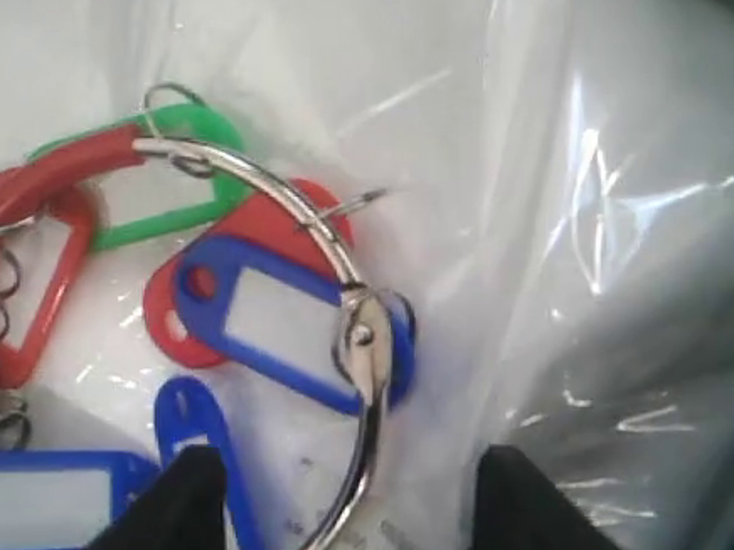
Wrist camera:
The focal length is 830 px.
Need to know the nearer one: the surface at (510, 488) or the surface at (160, 29). The surface at (510, 488), by the look of it.
How far away from the viewer does the surface at (497, 502) sit? A rough figure will do. 10 centimetres or so.
How far is the surface at (271, 138) from me, looking through this camera? A rough figure will do. Roughly 16 centimetres from the viewpoint.
From the surface at (271, 138), how far is the surface at (500, 512)? A rough figure will do. Roughly 9 centimetres in a straight line.
For my depth test, please say which of the surface at (492, 488) and the surface at (265, 138) is the farther object. The surface at (265, 138) is the farther one.
